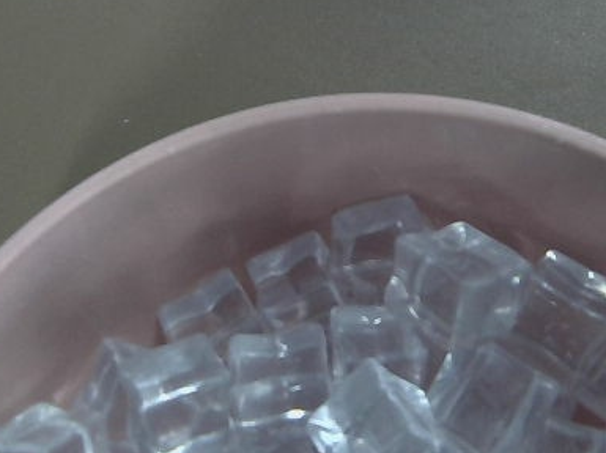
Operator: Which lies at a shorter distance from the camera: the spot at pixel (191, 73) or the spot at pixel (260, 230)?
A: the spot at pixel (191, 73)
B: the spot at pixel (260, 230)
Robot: B: the spot at pixel (260, 230)
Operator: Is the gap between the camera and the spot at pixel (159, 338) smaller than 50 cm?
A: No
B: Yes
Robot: B: Yes
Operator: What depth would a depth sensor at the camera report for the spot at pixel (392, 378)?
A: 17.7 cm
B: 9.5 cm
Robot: A: 17.7 cm
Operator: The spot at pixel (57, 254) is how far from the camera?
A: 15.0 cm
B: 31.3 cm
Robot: A: 15.0 cm
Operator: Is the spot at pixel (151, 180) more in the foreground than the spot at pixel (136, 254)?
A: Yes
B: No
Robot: A: Yes
